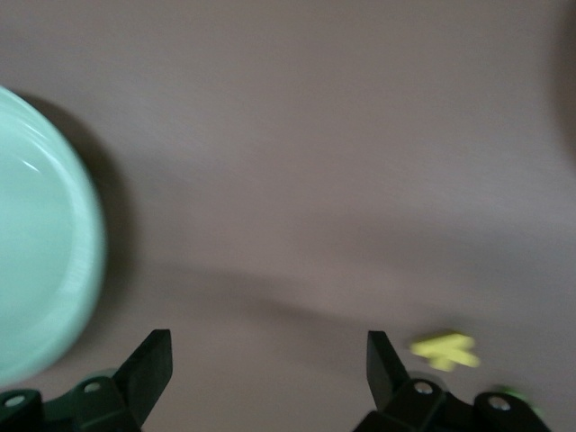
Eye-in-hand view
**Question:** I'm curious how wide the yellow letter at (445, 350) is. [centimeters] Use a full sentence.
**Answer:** The true width of the yellow letter at (445, 350) is 2.5 cm.

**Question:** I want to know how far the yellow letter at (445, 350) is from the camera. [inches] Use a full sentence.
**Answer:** The yellow letter at (445, 350) appears at a camera distance of 8.8 in.

